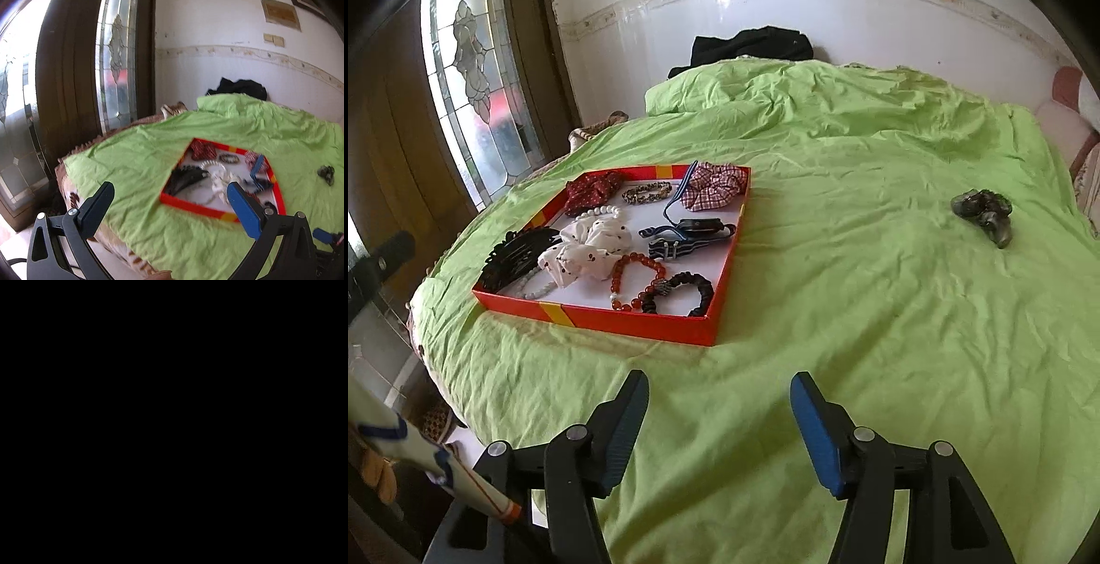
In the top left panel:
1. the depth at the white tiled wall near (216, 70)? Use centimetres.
92.4 cm
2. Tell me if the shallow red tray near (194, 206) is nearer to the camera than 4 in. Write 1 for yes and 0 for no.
0
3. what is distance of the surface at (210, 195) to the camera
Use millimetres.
255 mm
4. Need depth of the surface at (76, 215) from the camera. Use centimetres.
5.5 cm
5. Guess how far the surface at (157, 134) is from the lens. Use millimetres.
511 mm
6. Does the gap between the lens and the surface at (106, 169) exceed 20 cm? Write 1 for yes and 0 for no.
1
